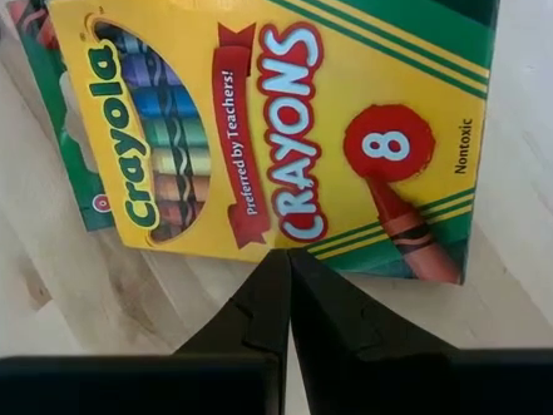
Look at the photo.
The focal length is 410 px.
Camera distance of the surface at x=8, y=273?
Around 5.9 in.
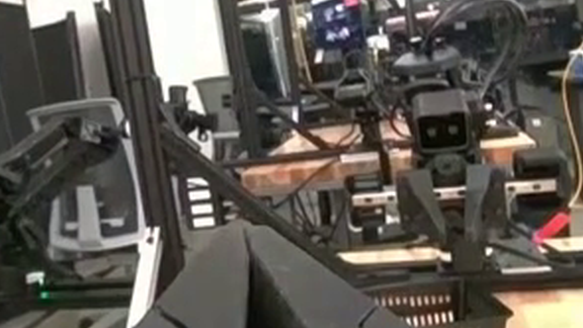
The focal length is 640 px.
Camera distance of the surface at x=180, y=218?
Around 32.9 in.
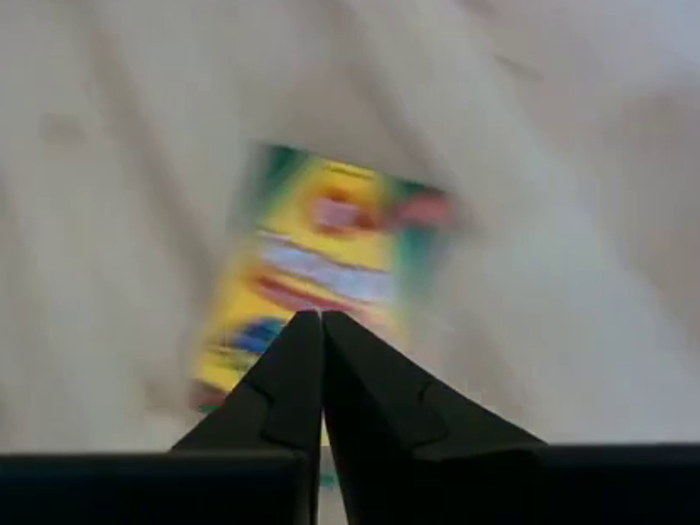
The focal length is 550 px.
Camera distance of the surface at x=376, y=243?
Around 7.8 in.
